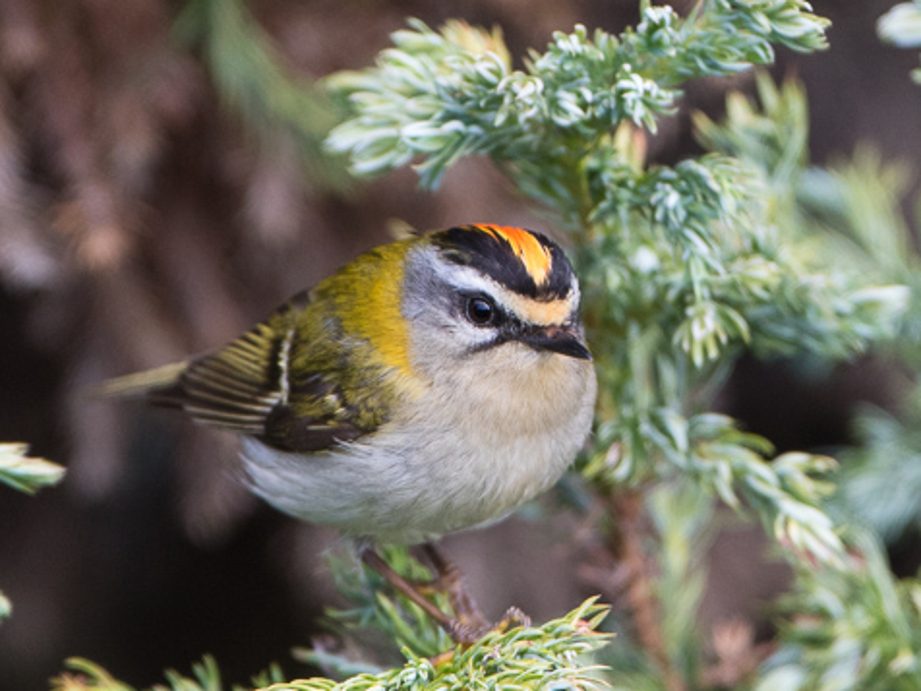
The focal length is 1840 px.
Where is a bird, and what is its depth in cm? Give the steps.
Pixel: (405, 397)
Edges: (107, 391), (587, 349)
Apparent size = √((587 − 107)² + (391 − 349)²) = 482 px
True size ≈ 7.2 cm
Distance = focal length × true size / apparent size = 1840 × 7.2 / 482 = 27.5 cm
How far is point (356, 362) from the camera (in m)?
0.291
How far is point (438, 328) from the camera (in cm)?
28.5
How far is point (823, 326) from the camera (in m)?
0.264
